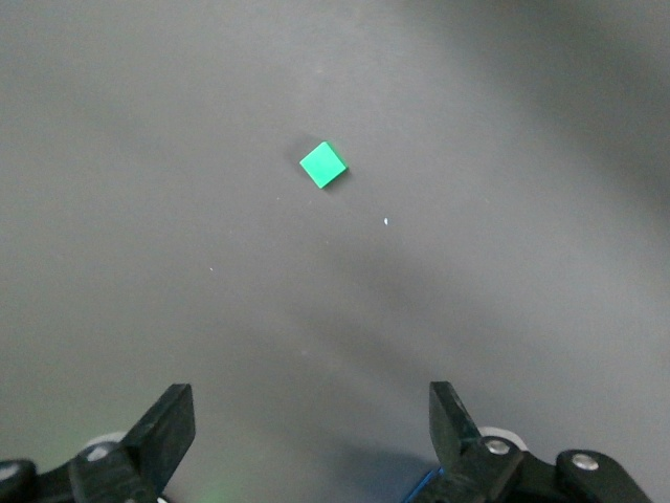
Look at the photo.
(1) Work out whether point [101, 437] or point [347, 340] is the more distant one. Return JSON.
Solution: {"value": "point [101, 437]"}
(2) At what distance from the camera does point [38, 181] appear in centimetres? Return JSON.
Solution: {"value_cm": 50}
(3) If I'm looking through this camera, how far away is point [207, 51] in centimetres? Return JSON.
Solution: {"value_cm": 44}
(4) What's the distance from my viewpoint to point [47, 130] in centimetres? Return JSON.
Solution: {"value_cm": 48}
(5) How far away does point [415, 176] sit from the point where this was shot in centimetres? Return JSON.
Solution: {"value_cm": 45}
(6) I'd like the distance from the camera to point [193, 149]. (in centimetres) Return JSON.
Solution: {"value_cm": 47}
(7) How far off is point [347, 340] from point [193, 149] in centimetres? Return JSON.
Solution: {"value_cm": 30}
